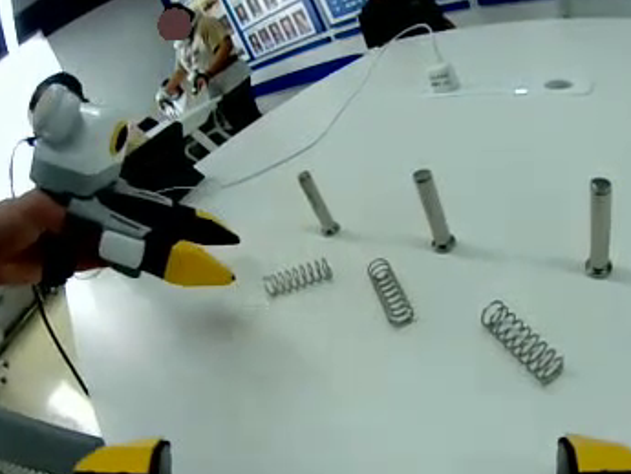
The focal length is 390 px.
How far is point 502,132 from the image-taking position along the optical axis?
0.346m

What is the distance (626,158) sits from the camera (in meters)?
0.232

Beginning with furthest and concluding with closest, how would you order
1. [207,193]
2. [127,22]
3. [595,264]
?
[127,22], [207,193], [595,264]

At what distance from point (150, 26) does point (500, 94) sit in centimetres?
492.0

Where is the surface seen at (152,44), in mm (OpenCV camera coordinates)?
(-2071, -2375, 4052)

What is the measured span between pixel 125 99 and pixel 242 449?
15.515 ft

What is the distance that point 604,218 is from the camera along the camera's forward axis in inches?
5.97

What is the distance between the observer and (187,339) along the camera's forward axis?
30.3cm

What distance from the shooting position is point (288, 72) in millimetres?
3358

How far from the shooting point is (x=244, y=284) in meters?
0.328

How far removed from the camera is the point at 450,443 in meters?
0.144

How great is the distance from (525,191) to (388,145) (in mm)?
202

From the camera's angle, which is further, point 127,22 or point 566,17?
point 127,22

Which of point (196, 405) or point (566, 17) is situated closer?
point (196, 405)

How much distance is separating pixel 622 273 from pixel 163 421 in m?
0.309

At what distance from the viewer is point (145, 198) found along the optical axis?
306 mm

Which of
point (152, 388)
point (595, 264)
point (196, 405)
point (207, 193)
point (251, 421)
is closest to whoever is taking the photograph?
point (595, 264)

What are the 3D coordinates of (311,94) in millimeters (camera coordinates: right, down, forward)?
(-15, -344, 886)

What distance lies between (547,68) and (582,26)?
369 millimetres

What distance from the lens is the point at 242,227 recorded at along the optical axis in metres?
0.427

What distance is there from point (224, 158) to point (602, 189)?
690mm

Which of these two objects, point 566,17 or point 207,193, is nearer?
point 207,193

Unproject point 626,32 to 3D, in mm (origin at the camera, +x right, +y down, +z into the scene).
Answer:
(595, -432, 498)
